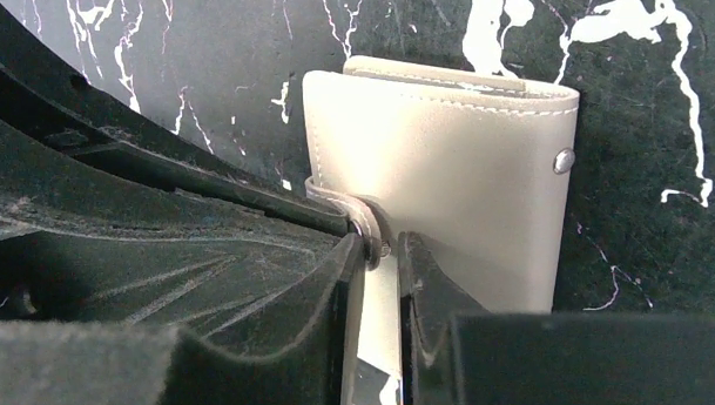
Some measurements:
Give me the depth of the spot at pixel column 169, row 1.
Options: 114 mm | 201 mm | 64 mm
201 mm
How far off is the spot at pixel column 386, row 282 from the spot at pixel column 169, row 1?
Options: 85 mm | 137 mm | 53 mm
137 mm
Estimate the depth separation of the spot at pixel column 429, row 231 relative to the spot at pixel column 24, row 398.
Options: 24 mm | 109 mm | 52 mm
109 mm
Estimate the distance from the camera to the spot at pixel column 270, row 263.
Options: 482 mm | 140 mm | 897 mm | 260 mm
140 mm
